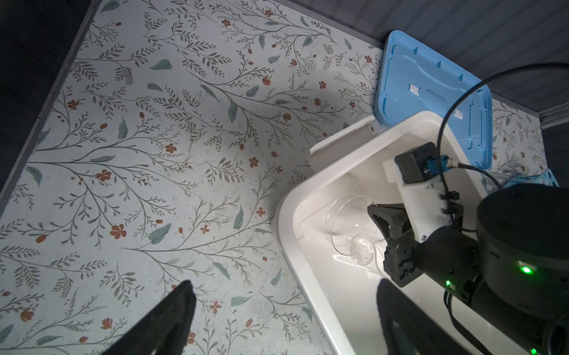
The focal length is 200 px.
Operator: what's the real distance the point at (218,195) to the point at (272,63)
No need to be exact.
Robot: 0.26 m
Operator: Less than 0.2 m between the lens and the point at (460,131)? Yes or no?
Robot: no
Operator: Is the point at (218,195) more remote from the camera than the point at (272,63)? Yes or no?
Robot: no
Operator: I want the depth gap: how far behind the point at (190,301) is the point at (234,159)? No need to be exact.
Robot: 0.24 m
